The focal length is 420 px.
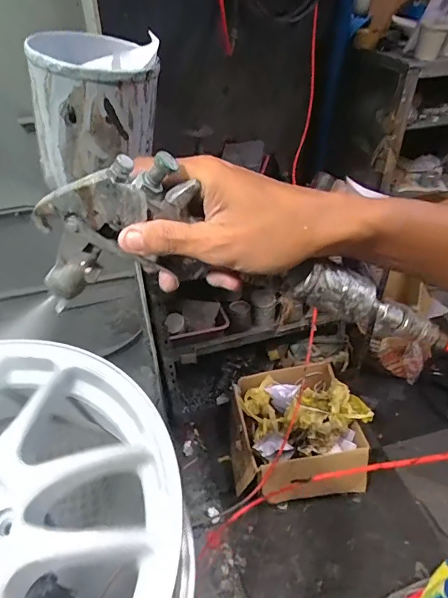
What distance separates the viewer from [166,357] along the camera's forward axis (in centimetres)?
133.3

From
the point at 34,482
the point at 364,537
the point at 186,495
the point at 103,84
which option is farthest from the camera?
the point at 186,495

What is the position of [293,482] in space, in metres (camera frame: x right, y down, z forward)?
(0.209, 0.548, 1.244)

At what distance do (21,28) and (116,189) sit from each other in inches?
45.77

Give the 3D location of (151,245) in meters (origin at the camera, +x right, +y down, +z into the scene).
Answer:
(-0.045, -0.033, 0.261)

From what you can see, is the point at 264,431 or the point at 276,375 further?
the point at 276,375

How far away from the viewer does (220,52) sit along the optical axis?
3.968 ft

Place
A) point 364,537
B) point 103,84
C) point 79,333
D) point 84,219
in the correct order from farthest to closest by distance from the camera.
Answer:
1. point 79,333
2. point 364,537
3. point 84,219
4. point 103,84

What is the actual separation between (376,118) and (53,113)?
54.01 inches

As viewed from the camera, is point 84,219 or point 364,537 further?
point 364,537

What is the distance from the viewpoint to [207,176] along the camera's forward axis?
25.9 cm

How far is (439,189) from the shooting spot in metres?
1.631

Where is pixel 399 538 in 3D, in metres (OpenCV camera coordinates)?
(0.527, 0.716, 1.246)

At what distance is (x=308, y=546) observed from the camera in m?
1.265

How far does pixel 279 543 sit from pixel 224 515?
183 millimetres

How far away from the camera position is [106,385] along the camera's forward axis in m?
0.525

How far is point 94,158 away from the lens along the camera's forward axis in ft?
0.880

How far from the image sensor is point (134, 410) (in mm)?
498

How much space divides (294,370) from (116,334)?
0.710 metres

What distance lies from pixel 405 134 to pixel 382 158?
0.131 meters

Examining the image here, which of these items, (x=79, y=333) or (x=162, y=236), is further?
(x=79, y=333)

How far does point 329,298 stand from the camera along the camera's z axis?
0.294 m

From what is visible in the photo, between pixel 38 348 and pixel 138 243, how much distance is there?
36.2 centimetres
